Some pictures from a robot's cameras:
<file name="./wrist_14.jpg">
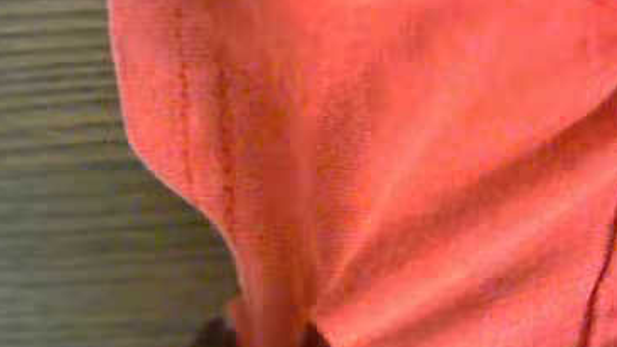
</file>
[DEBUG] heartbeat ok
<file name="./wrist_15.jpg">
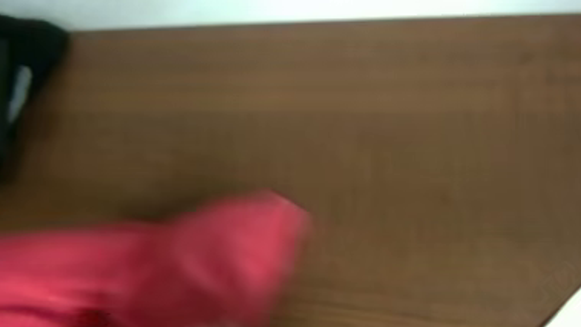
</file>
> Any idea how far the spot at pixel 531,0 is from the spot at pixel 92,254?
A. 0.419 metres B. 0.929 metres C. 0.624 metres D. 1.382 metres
C
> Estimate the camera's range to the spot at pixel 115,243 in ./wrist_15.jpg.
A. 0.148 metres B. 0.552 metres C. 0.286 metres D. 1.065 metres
B
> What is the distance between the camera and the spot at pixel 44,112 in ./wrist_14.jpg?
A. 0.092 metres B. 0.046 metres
A
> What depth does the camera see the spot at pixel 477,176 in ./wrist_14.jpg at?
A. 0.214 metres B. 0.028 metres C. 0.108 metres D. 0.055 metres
C
